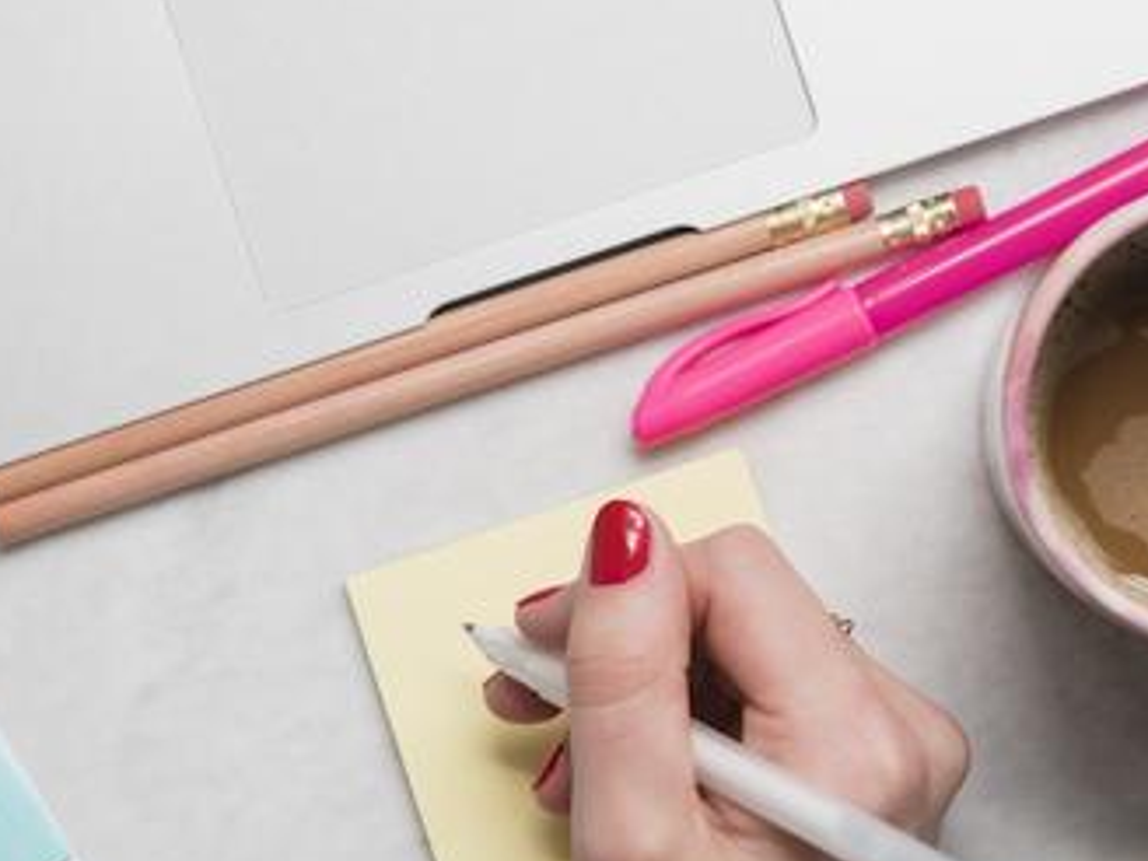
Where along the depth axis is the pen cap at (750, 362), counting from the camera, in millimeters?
~516 mm
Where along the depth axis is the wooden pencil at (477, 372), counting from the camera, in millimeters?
~518 mm
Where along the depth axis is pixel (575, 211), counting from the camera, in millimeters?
~517 mm
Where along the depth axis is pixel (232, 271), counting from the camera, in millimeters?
~519 mm
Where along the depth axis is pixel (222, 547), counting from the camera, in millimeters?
~529 mm
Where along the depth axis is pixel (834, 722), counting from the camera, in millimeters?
~457 mm
